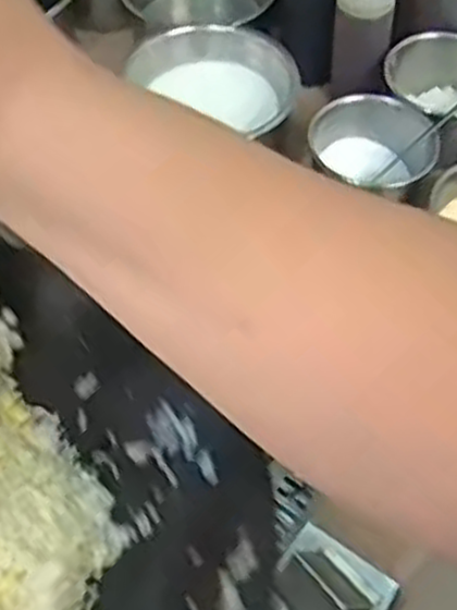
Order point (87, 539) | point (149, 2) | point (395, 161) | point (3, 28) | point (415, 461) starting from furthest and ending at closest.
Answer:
point (149, 2) → point (395, 161) → point (87, 539) → point (415, 461) → point (3, 28)

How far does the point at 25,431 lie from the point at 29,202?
1.391 ft

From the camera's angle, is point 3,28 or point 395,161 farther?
point 395,161

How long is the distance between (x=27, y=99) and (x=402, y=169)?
692mm

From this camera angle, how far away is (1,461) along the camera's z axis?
2.026ft

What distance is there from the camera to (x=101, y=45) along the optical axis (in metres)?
1.04

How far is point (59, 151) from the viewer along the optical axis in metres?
0.23

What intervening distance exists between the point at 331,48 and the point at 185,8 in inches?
7.36

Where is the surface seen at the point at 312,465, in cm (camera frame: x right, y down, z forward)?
(2.8, 5.3, 29.7)

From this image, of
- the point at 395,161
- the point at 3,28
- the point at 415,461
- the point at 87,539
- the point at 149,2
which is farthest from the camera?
the point at 149,2

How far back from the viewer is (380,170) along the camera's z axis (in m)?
0.89

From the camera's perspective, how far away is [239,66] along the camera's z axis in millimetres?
846

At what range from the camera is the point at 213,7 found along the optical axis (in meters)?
0.98

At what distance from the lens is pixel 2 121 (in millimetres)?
217

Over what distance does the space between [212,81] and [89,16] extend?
0.869 ft

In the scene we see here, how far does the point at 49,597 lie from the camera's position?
0.56m

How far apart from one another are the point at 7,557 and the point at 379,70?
581mm

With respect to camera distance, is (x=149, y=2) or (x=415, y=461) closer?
(x=415, y=461)

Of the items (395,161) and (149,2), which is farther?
(149,2)

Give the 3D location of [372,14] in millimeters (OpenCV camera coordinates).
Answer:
(140, -282, 825)

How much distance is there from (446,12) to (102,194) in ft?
2.50

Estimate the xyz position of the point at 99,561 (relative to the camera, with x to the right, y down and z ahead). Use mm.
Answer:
(-86, 170, 597)

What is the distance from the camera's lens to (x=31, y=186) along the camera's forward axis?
0.778 ft
